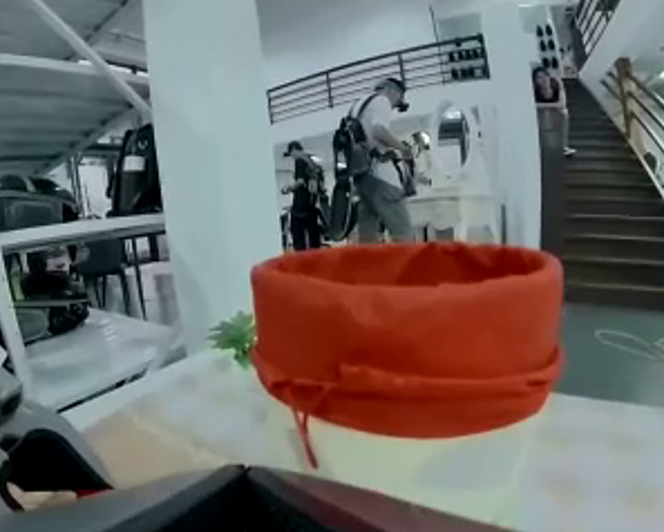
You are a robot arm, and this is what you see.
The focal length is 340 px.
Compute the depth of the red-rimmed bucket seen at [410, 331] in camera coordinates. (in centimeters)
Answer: 12.7
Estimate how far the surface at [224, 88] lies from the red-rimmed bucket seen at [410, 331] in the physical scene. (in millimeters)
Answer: 863
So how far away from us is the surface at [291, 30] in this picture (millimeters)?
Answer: 5868
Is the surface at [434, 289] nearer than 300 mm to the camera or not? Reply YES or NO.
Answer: YES
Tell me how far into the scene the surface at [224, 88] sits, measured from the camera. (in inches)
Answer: 30.9
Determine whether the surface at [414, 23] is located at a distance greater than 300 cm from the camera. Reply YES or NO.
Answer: YES
